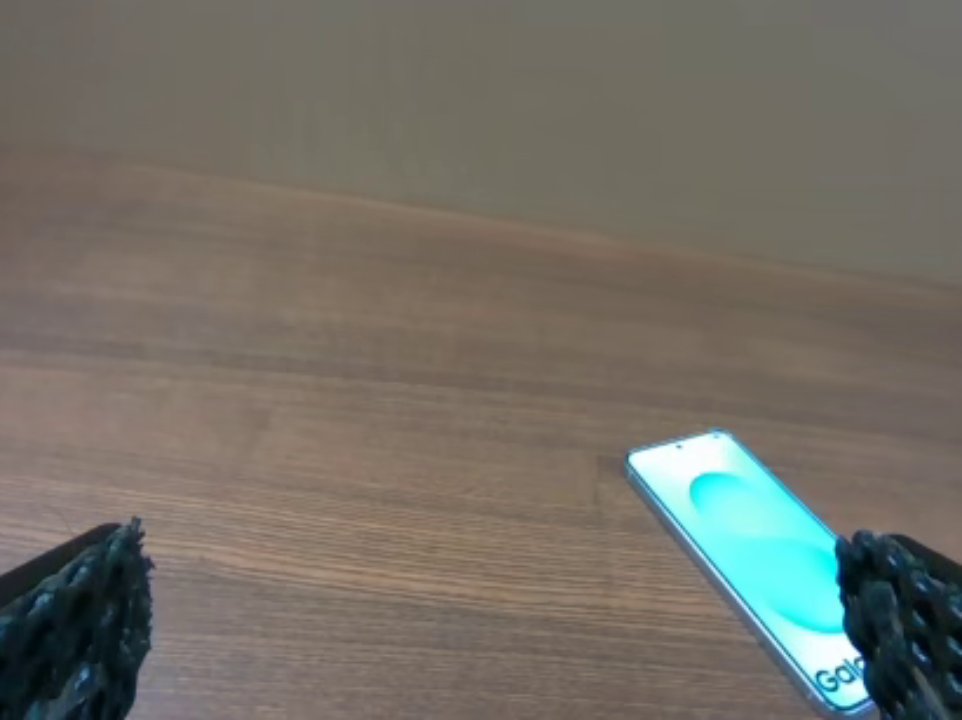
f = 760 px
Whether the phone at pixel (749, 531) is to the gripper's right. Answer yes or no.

Yes.

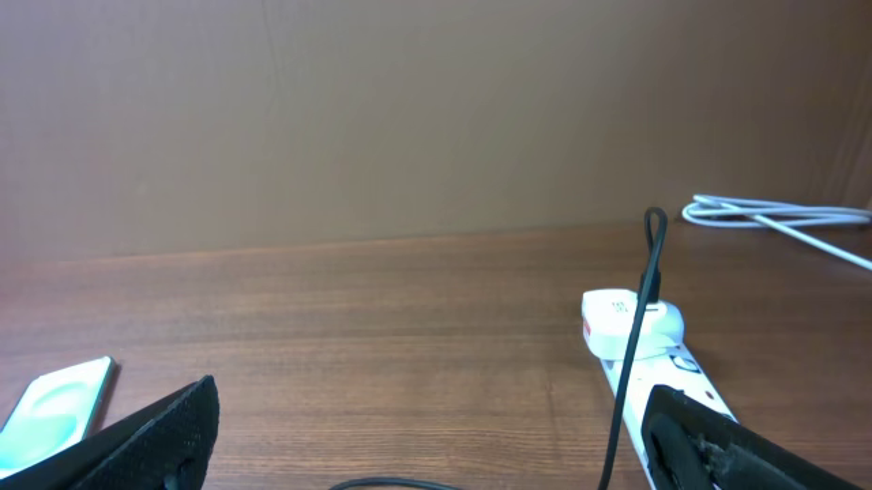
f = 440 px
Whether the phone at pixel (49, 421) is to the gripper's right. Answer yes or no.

No.

